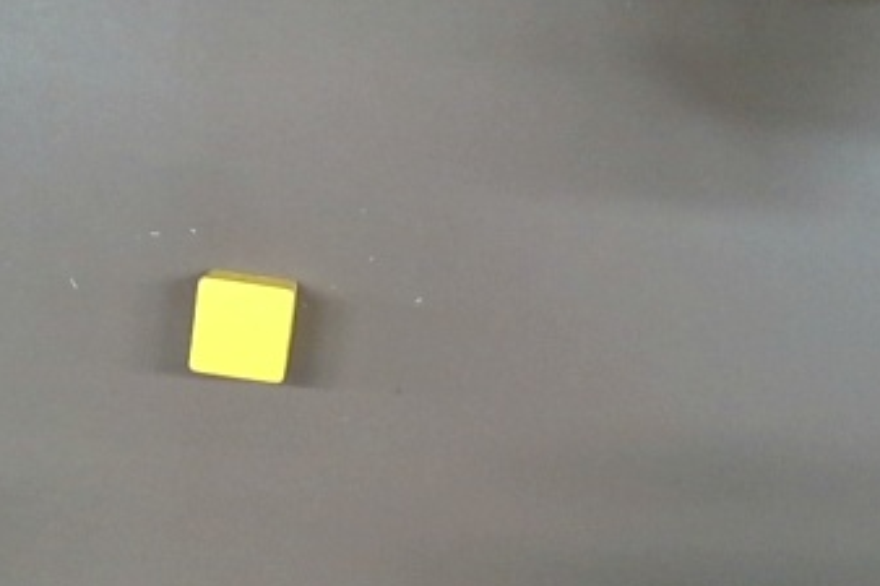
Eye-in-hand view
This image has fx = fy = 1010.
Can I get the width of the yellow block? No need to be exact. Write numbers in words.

Five centimetres

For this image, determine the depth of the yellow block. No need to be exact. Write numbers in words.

Fifty-two centimetres

